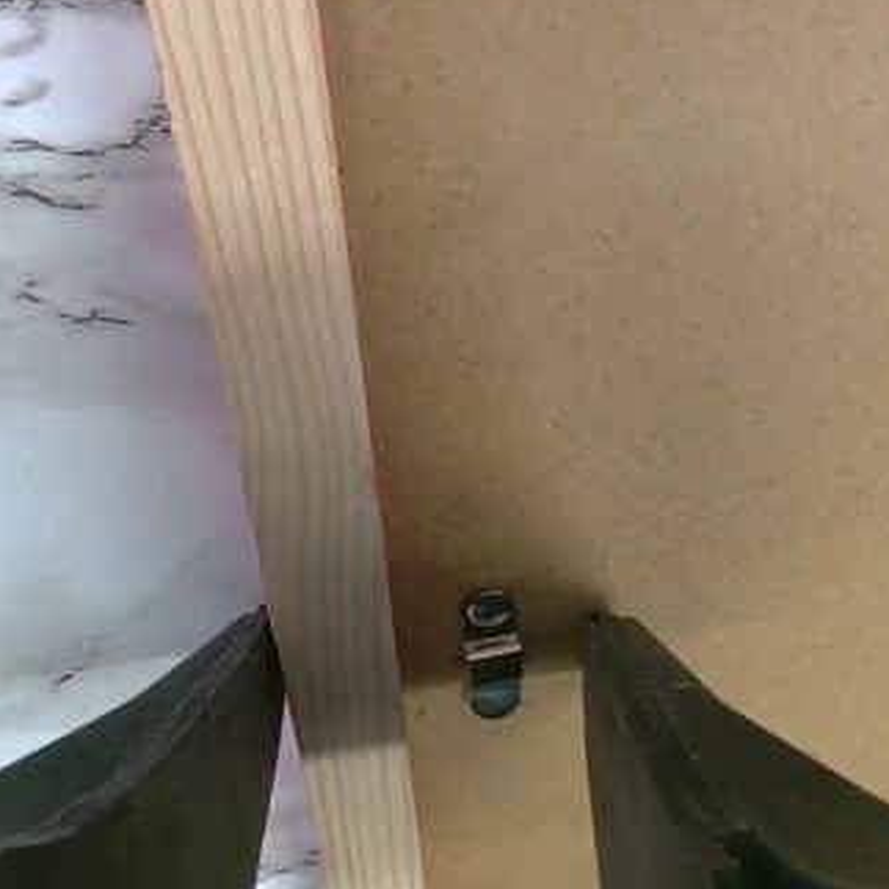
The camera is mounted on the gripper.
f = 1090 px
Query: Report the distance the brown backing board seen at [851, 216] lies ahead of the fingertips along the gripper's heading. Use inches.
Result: 1.1 inches.
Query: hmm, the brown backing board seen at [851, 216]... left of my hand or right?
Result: Right.
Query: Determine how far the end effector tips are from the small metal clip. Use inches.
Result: 0.3 inches.
